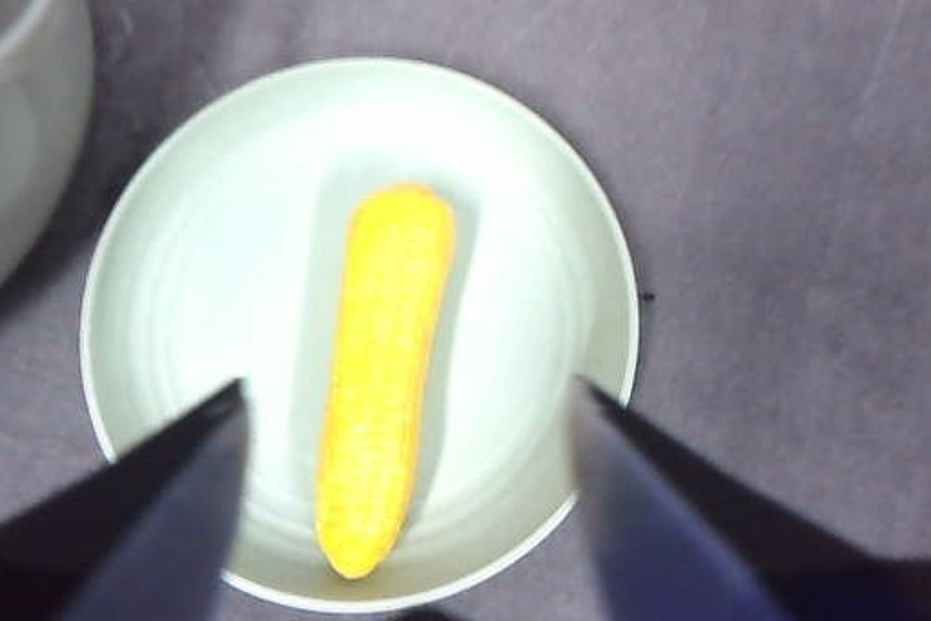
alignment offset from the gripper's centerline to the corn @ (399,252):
Left by 4 millimetres, down by 35 millimetres.
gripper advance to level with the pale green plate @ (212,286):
180 millimetres.
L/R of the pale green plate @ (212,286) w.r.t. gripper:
Left.
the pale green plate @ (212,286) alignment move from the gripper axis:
Left by 78 millimetres, down by 62 millimetres.
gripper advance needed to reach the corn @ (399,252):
149 millimetres.
